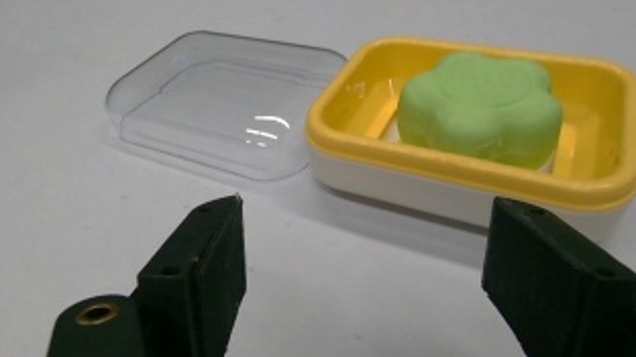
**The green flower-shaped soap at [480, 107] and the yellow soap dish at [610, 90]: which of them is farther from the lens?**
Looking at the green flower-shaped soap at [480, 107] and the yellow soap dish at [610, 90], the one further back is the yellow soap dish.

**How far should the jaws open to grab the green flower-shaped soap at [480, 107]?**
The breadth of the green flower-shaped soap at [480, 107] is about 6.2 cm.

